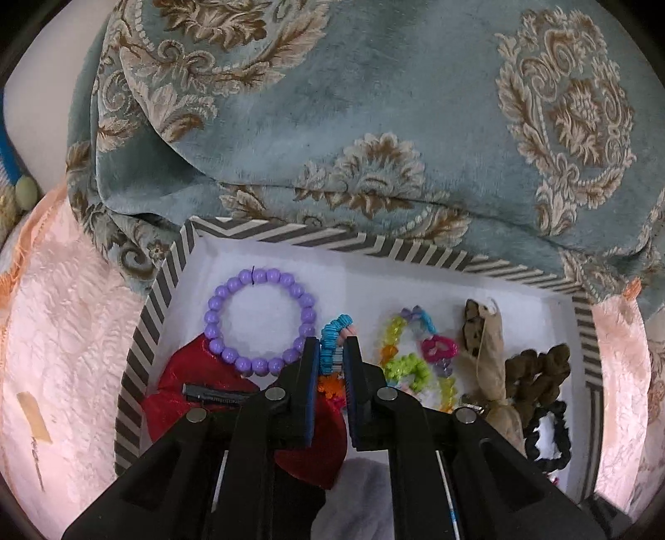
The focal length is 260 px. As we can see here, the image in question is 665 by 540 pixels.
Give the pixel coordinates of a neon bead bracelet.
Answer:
[412, 357]

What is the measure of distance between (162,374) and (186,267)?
66mm

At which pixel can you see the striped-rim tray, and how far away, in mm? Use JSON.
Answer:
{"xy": [416, 247], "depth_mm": 147}

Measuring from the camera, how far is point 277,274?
155mm

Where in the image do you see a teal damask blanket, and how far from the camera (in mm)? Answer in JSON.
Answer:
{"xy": [374, 125], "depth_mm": 146}

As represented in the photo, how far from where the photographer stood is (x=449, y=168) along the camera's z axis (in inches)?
5.96

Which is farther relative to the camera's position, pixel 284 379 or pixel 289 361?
pixel 289 361

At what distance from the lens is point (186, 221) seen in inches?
5.26

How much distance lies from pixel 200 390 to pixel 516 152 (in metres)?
0.249

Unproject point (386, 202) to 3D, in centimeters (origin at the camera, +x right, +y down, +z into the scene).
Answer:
(3.7, -5.3, 17.0)

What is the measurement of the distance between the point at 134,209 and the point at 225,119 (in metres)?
0.103

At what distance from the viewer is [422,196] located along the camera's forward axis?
162mm

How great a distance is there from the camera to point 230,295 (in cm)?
14.8

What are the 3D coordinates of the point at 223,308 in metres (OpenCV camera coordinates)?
(-0.066, 0.018, 0.144)

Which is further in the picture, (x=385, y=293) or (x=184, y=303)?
(x=385, y=293)

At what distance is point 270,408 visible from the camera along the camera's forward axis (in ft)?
0.233

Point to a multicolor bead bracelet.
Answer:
(335, 341)

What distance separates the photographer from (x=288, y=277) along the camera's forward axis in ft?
0.505

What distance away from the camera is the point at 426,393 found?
13.3cm

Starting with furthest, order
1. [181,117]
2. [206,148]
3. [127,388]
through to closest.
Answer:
[206,148] > [181,117] > [127,388]

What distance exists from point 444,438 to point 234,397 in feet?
0.286
